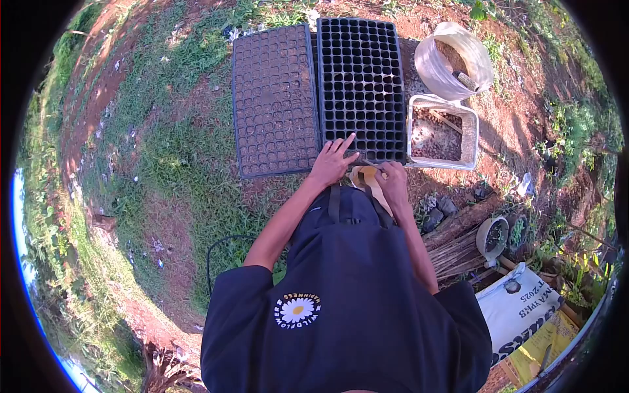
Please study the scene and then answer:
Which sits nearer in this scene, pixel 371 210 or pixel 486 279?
pixel 371 210

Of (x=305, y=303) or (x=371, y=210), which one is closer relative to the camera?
(x=305, y=303)

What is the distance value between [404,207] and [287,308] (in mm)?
369

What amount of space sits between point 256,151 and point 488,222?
5.127ft

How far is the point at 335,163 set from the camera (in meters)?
0.53

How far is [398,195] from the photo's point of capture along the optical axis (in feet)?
1.56

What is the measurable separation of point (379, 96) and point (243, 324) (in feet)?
2.24

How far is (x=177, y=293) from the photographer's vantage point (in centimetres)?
178.7

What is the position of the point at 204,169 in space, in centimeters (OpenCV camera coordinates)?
(-92.8, -22.7, 138.4)

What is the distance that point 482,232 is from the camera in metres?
1.06

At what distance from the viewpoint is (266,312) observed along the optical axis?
22.5cm

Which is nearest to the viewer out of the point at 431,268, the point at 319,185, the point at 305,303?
the point at 305,303

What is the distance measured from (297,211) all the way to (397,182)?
255 mm

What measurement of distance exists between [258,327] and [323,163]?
0.43 meters

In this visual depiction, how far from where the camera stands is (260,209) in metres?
1.45

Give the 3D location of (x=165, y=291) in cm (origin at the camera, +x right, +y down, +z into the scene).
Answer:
(-206.9, 123.9, 183.5)

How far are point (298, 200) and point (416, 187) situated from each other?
115.1 cm

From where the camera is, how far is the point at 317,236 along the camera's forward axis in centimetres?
37.5

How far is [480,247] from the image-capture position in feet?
3.73

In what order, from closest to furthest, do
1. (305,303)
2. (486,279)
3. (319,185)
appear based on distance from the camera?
(305,303) < (319,185) < (486,279)

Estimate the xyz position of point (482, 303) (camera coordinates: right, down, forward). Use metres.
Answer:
(1.103, 0.731, 0.904)

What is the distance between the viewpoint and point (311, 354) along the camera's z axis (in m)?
0.16

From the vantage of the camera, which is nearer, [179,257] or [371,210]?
[371,210]
